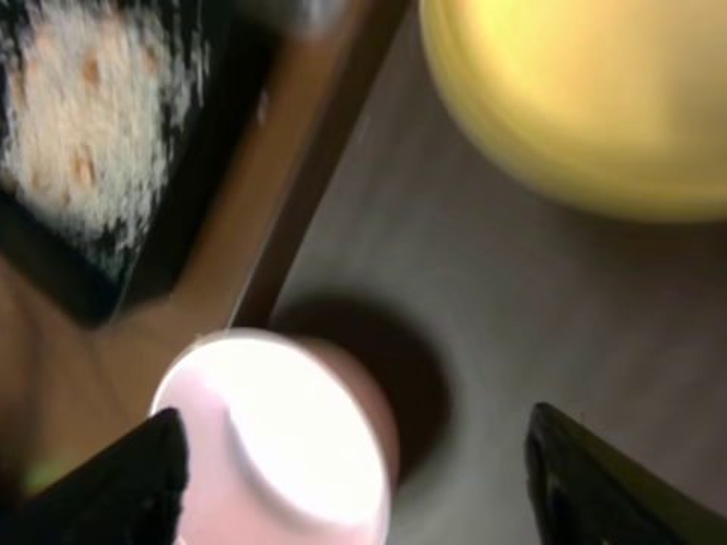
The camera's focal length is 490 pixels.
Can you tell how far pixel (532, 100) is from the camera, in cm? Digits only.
19.8
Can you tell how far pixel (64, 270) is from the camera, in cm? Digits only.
30.3
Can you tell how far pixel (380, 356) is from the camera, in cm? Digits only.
23.1
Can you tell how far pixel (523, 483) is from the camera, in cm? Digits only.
21.0
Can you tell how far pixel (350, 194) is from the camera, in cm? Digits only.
23.3
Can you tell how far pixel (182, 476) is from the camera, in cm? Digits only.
9.3
